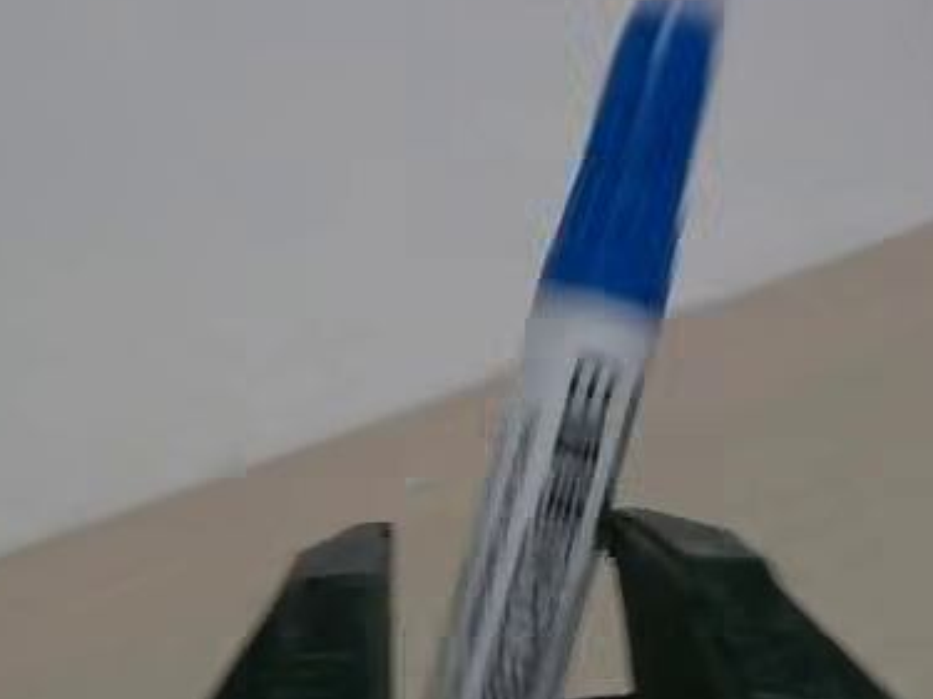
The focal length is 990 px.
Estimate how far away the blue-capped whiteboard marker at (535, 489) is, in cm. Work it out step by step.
Physical size ~ 1.2 cm
Edge pixels: (490, 477), (603, 508)
Apparent size = sqrt((603 - 490)**2 + (508 - 477)**2) = 117 px
Distance from the camera = focal length * physical size / apparent size = 990 * 1.2 / 117 = 10.2 cm
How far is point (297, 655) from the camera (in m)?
0.075
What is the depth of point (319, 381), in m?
0.613
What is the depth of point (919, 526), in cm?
38.6
